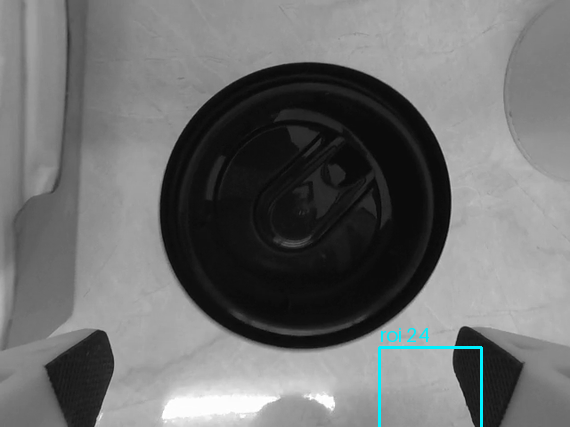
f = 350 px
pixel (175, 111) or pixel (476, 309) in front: Pixel (175, 111)
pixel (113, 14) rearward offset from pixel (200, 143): 51 mm
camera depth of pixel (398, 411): 201 mm
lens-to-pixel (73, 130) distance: 154 mm
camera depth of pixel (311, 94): 103 mm
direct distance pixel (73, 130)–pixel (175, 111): 45 mm
